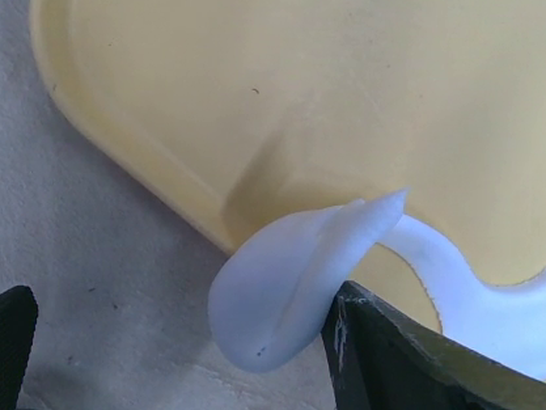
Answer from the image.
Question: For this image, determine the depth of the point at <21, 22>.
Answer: 5.2in

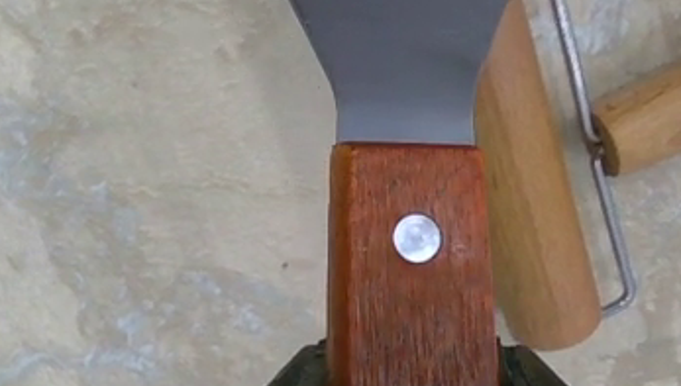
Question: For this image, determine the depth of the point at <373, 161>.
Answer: 4.8in

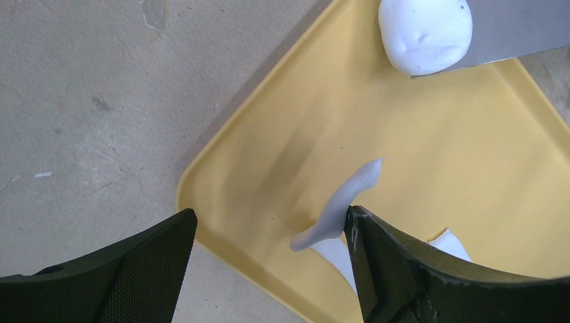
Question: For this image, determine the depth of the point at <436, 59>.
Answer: 6.3in

